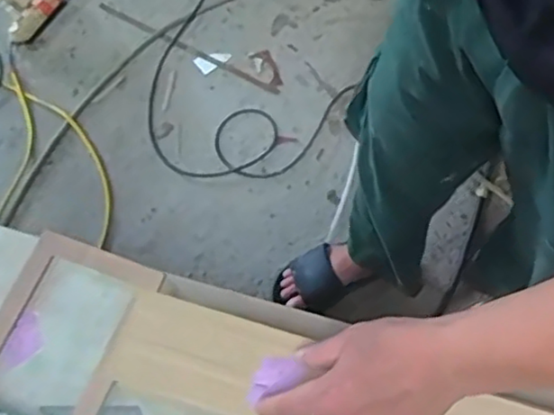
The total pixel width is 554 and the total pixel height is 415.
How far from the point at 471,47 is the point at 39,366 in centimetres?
52.0

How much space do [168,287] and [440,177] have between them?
0.337 metres

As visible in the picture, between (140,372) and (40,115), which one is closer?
(140,372)

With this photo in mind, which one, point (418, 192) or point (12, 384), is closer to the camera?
point (12, 384)

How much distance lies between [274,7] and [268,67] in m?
0.156

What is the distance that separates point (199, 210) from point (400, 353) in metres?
0.960

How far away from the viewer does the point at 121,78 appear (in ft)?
4.897

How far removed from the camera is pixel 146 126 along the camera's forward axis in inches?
57.62

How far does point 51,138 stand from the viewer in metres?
1.464

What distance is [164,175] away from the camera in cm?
141.7

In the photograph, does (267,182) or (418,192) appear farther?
(267,182)

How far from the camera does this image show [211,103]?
146.4 cm

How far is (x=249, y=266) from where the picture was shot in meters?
1.323

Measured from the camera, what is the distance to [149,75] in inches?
58.87

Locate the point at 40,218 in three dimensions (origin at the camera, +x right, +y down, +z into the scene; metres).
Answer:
(-0.484, 0.022, 1.403)

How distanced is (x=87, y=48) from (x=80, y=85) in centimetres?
9.6

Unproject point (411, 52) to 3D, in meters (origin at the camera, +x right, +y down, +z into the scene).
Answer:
(0.127, -0.146, 0.606)

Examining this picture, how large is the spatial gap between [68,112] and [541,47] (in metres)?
1.234

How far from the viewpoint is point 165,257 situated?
1.340 meters

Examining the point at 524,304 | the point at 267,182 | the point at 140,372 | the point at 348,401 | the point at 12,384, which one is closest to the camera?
the point at 524,304

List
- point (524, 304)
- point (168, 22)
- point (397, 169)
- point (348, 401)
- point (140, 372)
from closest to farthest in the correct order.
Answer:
point (524, 304)
point (348, 401)
point (140, 372)
point (397, 169)
point (168, 22)

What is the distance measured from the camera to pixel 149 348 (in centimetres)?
58.5

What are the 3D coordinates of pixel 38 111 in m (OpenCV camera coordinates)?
(-0.517, -0.211, 1.487)
